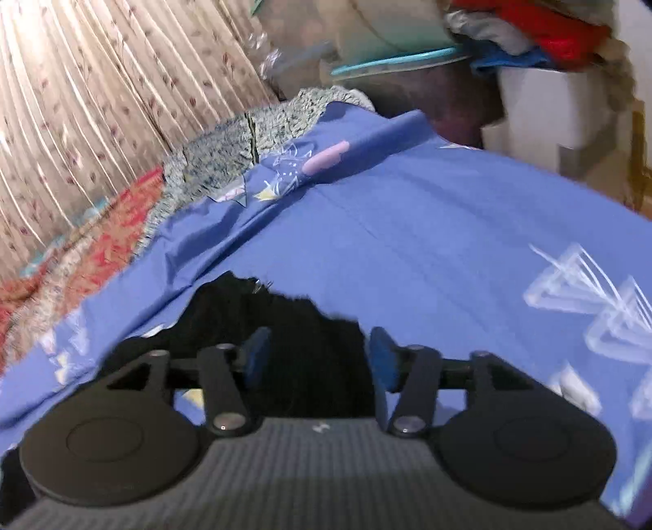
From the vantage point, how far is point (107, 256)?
539 millimetres

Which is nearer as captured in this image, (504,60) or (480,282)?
(480,282)

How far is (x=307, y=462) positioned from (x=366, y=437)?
0.013m

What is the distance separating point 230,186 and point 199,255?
0.514ft

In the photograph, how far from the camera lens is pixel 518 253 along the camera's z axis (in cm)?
21.6

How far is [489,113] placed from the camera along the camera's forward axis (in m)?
0.378

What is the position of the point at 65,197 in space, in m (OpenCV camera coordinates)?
(-1.132, -0.277, 0.984)

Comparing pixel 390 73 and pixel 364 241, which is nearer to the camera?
pixel 364 241

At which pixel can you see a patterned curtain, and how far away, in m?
[102, 102], 0.876 m

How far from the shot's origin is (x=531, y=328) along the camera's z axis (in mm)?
165

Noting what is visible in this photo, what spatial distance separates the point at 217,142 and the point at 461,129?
1.945 feet

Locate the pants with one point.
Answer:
(285, 326)

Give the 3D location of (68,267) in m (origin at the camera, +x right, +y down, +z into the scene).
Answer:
(-0.680, 0.019, 0.619)

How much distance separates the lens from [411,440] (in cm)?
5.0

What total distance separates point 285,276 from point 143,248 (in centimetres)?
34.0

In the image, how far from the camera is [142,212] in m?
0.619

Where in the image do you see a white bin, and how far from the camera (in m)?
[549, 106], 0.255 m

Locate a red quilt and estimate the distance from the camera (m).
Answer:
(82, 244), 0.694 m

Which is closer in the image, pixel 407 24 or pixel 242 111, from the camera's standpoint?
pixel 407 24

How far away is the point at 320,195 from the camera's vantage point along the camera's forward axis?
1.462ft

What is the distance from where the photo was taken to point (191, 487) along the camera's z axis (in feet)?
0.118
